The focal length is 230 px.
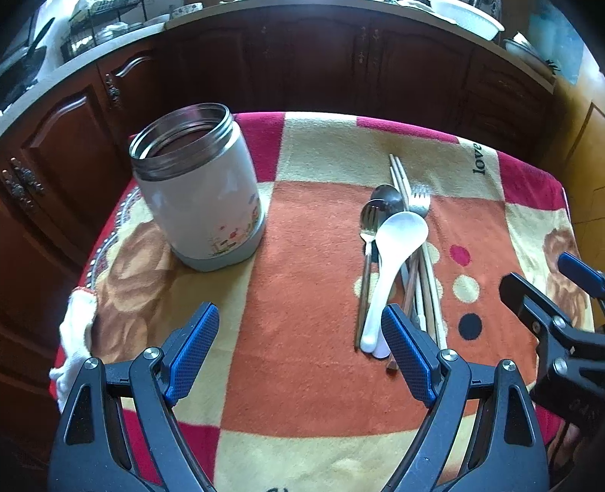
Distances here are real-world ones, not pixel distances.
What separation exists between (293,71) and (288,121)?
2.243ft

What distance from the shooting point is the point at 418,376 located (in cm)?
6.9

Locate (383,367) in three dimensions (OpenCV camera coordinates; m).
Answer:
(0.067, 0.100, 0.167)

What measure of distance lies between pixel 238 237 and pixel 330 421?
0.17 metres

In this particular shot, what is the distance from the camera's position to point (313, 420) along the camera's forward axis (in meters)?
0.14

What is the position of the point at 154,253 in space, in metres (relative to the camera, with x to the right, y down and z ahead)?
(-0.167, 0.009, 0.227)

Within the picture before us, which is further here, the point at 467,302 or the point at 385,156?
the point at 385,156

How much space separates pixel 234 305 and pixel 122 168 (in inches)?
31.10

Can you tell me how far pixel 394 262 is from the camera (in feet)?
0.66

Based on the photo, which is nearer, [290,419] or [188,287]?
[290,419]

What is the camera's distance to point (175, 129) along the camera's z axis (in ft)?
0.52

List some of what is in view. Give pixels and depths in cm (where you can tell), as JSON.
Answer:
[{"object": "open steel-rimmed white jar", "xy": [199, 189], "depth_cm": 14.3}, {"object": "fork", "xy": [419, 202], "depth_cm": 22.8}, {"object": "blanket-covered table", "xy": [313, 265], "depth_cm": 21.9}, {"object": "white cloth", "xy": [74, 341]}, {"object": "white ceramic spoon", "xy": [393, 249], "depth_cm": 21.1}]

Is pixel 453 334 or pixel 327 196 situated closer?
pixel 453 334

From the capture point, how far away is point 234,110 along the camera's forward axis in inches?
35.18

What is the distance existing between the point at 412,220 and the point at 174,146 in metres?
0.23

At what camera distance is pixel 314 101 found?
2.738ft

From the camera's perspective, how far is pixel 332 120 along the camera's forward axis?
27.4 centimetres

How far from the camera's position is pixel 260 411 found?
14.8 centimetres
